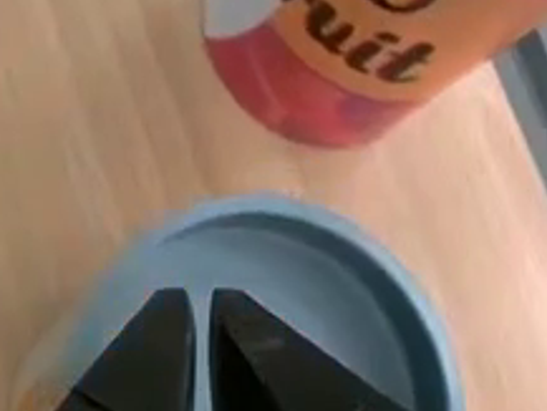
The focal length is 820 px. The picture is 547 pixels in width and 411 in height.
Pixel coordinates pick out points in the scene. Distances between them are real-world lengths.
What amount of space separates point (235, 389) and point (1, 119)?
11.4cm

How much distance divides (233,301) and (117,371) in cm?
2.5

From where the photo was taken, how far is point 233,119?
0.204 meters

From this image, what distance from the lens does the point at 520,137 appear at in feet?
0.793

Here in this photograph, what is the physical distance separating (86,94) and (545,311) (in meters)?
0.130

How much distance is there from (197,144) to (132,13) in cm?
3.8

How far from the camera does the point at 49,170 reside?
17.9 centimetres

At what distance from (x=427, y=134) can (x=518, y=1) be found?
76 millimetres

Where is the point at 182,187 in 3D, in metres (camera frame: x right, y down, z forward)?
(-0.022, -0.004, 0.192)

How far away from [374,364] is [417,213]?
0.072 metres

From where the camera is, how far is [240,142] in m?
0.203

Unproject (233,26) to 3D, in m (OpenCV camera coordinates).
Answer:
(-0.010, -0.042, 0.194)

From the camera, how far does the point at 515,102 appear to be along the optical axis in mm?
1645

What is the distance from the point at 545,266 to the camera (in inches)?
9.06

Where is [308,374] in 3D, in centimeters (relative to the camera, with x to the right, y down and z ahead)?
(0.3, 1.6, 8.1)

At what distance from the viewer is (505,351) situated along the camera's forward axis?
21.5cm

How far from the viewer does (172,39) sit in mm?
204

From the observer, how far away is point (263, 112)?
0.202 meters
